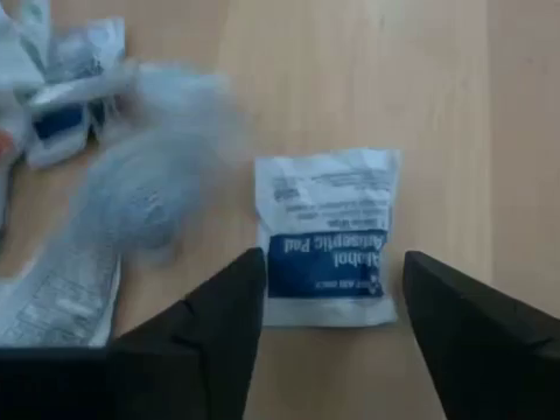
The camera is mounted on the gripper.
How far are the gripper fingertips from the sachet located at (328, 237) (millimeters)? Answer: 10
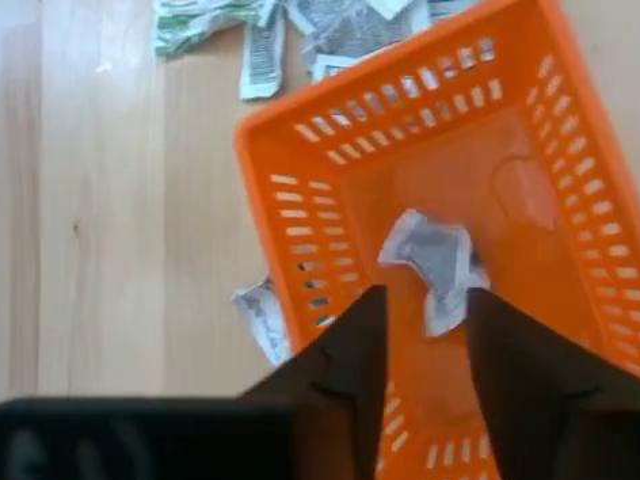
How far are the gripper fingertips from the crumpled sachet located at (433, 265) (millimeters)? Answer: 84
